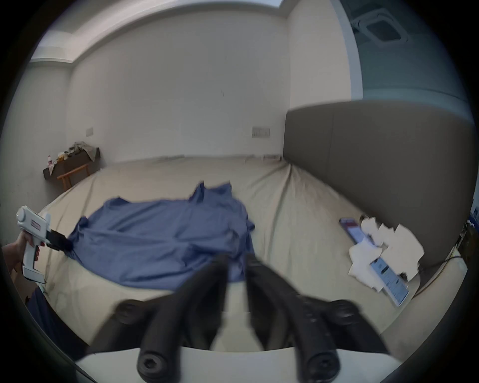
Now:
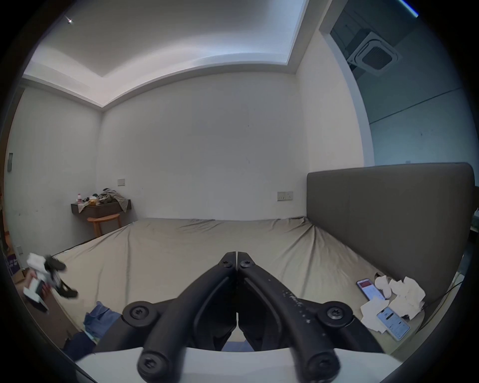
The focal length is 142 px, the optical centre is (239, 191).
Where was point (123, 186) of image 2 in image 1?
[91, 136]
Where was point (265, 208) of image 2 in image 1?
[238, 143]
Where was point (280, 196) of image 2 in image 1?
[256, 132]
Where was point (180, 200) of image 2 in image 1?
[148, 138]
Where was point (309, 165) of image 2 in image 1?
[290, 103]
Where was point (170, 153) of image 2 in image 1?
[138, 90]
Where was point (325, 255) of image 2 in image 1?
[301, 189]
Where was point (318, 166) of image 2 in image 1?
[299, 104]
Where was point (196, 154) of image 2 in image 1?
[166, 88]
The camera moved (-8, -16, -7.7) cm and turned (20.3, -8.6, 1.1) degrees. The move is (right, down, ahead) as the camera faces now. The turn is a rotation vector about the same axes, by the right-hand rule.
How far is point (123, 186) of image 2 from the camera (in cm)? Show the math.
Same point in image 1: (91, 136)
Lens distortion: too large to triangulate
Estimated depth ≈ 158.4 cm
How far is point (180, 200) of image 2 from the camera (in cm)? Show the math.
Same point in image 1: (148, 138)
Lens distortion: too large to triangulate
Estimated depth ≈ 156.1 cm
